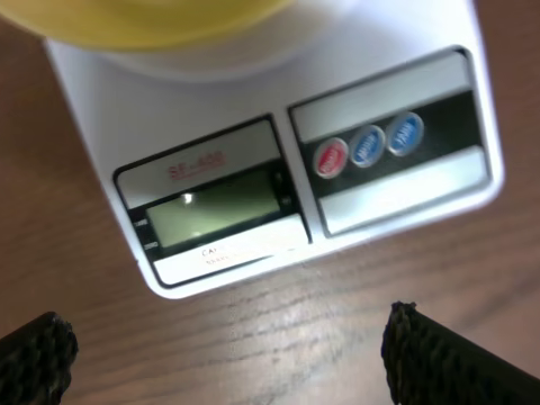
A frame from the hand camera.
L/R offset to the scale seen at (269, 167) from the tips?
right 1.6 cm
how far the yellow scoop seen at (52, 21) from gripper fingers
8.8 cm
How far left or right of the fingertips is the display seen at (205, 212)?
left 0.9 cm
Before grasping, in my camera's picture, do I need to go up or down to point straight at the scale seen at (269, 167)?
up
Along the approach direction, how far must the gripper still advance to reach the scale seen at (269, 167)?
6.4 cm
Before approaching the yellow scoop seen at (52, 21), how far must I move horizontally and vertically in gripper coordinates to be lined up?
left 4.2 cm, then up 7.3 cm
